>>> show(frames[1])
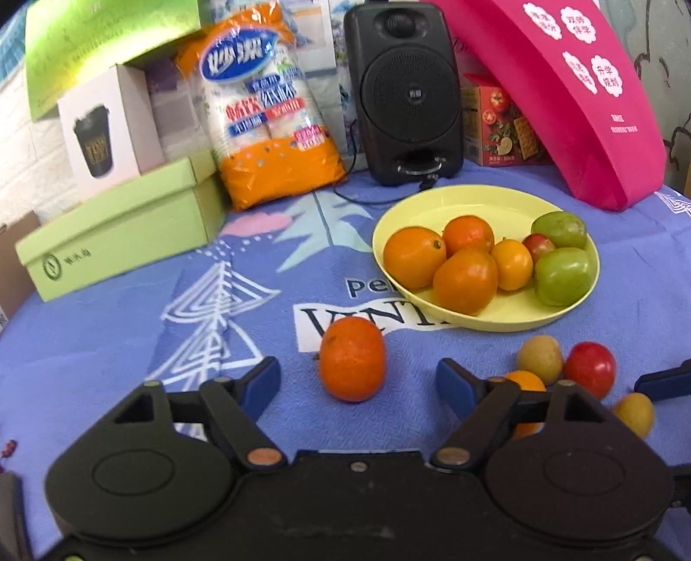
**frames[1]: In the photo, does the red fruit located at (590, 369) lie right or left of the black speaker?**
right

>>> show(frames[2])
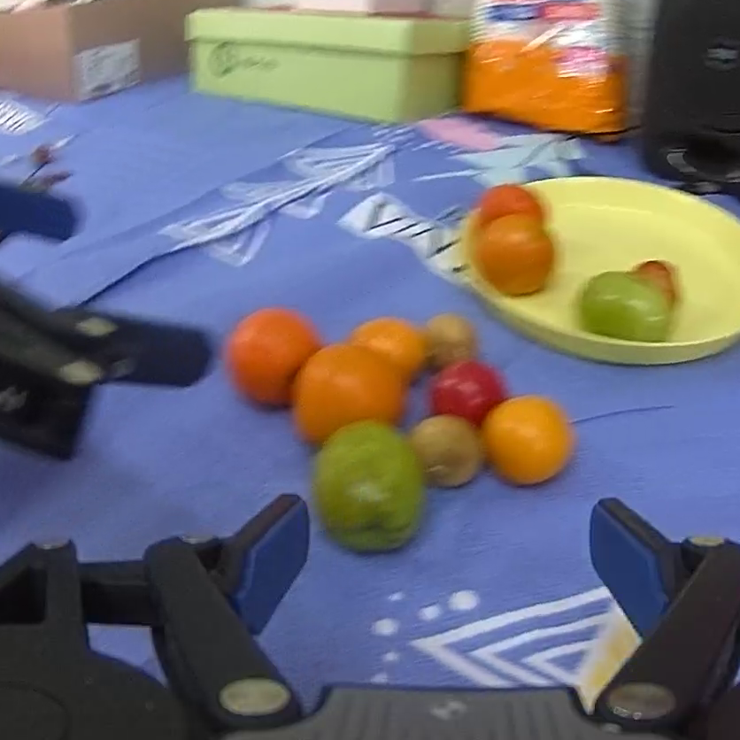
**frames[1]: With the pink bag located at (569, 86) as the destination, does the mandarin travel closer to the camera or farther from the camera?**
farther

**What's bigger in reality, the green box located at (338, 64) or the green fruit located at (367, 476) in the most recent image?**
green box

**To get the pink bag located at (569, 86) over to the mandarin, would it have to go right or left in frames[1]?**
left

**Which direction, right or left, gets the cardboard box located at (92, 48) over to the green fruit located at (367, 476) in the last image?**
right

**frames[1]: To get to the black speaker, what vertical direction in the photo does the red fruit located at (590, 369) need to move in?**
up

